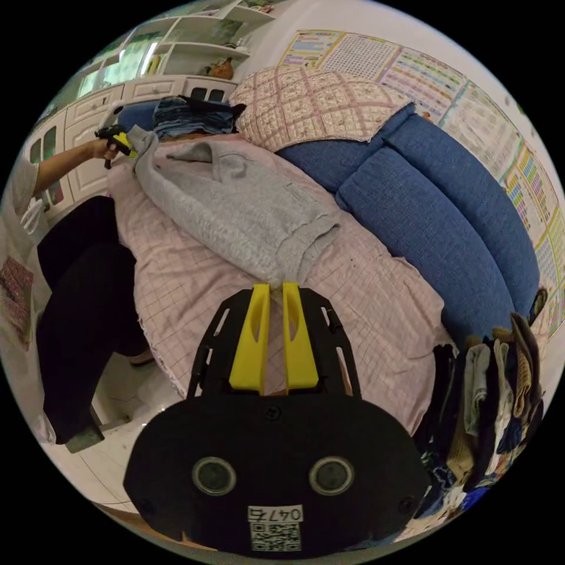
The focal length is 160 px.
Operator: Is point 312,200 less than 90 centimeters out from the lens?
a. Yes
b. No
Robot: a.
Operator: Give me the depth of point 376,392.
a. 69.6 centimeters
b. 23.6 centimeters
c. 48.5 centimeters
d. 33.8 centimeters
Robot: d.
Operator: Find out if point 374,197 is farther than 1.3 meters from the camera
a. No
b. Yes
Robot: a.
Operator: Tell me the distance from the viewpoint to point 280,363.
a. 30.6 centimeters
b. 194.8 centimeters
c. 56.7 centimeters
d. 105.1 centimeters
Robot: a.
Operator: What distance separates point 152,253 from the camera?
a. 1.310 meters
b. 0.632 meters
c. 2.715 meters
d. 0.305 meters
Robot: d.
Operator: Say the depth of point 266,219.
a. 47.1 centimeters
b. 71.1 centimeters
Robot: a.
